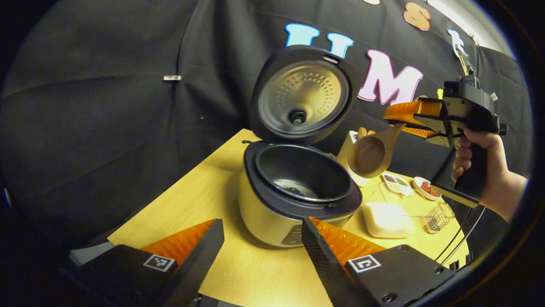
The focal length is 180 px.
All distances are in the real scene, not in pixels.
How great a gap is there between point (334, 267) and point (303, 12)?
3.198 ft

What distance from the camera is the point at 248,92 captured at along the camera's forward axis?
77.8 cm

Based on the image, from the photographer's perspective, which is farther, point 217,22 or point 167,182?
point 167,182

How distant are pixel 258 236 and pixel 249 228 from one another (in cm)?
2.4

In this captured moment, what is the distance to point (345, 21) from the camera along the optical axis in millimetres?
578

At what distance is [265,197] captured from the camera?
26.9 centimetres

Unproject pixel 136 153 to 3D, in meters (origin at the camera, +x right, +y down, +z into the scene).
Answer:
(-0.610, 0.013, 0.645)

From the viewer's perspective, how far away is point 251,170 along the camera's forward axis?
0.316 metres

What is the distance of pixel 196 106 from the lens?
82.3cm

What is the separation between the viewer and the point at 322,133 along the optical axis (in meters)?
0.440

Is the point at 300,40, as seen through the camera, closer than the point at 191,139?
Yes

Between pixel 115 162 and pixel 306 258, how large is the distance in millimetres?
771

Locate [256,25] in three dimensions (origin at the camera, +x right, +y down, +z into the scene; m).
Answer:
(-0.067, -0.692, 0.651)

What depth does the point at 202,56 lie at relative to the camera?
705mm

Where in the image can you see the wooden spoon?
(371, 154)

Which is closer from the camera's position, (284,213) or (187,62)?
(284,213)

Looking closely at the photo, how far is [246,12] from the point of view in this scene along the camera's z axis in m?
0.612

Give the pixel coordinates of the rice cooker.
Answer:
(296, 190)

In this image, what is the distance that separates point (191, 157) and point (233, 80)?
0.522 metres
